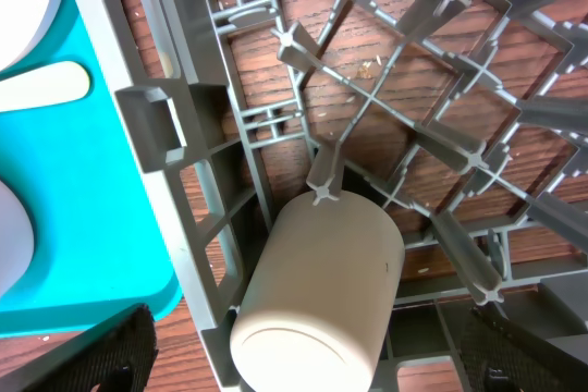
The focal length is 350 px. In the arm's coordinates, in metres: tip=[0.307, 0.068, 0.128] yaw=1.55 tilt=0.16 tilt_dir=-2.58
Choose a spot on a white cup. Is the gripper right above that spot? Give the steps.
White cup: at (321, 294)
Going straight down, the gripper lands at: (320, 233)
Offset right in the image ~ 0.002 m
Offset up in the image ~ -0.013 m
Image right, in the arm's axes = (cos(yaw), sin(yaw)) = (cos(1.55), sin(1.55)) = (0.021, 1.000)
Image up, in the arm's axes = (-sin(yaw), cos(yaw)) = (-1.000, 0.021)
Move = offset right * image right + offset up * image up = 0.002 * (0.021, 1.000) + (-0.013) * (-1.000, 0.021) = (0.013, 0.002) m
New position = tip + move = (0.307, 0.068) + (0.013, 0.002) = (0.320, 0.070) m
Distance to move = sqrt(0.013**2 + 0.002**2) = 0.013 m
Lined up (within 0.02 m)? 0.013 < 0.02, so yes
